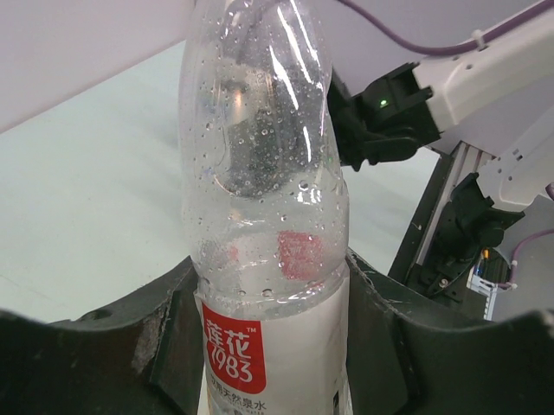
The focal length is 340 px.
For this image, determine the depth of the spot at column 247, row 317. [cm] 9.9 centimeters
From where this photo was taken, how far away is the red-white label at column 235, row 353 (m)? 0.103 meters
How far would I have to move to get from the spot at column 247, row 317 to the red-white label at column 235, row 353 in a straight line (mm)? 13 millimeters
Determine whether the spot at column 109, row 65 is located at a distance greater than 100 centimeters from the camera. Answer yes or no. no
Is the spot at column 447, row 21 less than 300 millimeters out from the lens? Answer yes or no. no
